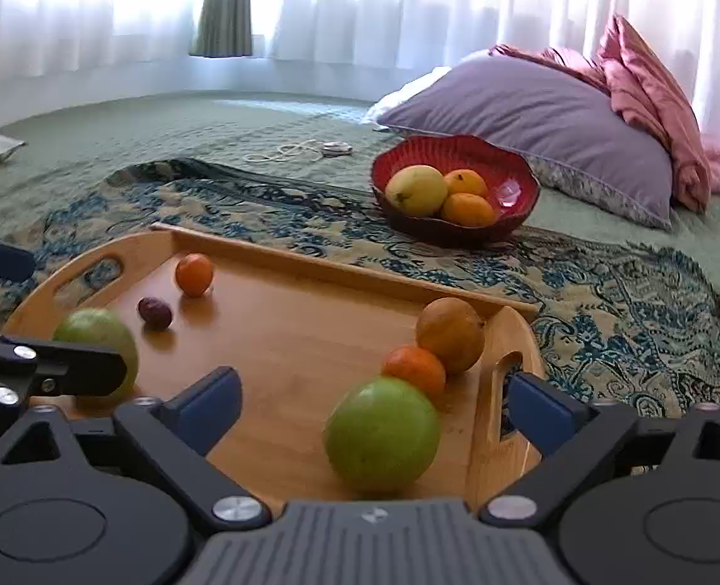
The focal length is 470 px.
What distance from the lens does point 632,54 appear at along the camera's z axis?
2.934ft

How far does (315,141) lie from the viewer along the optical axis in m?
0.971

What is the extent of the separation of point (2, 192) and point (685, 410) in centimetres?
89.2

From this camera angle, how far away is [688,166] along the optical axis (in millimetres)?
776

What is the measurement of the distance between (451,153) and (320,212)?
0.220 metres

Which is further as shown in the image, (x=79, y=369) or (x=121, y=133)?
(x=121, y=133)

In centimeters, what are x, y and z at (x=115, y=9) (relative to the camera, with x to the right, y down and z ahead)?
(-80.4, -89.3, 116.6)

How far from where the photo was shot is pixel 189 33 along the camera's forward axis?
155.9 cm

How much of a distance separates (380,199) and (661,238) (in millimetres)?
485

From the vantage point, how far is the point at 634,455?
0.077m

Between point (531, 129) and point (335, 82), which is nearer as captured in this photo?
point (531, 129)

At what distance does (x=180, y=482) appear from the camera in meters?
0.064

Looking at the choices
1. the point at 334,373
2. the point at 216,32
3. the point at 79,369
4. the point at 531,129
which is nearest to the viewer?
the point at 79,369

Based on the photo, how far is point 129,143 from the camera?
0.883 metres

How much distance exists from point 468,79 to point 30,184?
36.05 inches

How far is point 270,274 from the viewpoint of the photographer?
1.386 ft

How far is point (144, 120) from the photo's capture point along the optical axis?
1.120 meters

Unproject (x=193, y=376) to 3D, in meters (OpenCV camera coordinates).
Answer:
(-0.110, 0.057, 0.295)

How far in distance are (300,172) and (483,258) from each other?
0.377 metres

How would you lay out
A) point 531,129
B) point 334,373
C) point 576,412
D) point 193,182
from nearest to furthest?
point 576,412 < point 334,373 < point 193,182 < point 531,129

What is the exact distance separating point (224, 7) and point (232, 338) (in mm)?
1636

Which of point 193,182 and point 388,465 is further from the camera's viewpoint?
point 193,182

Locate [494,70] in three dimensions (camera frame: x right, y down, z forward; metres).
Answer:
(0.305, -0.505, 0.961)
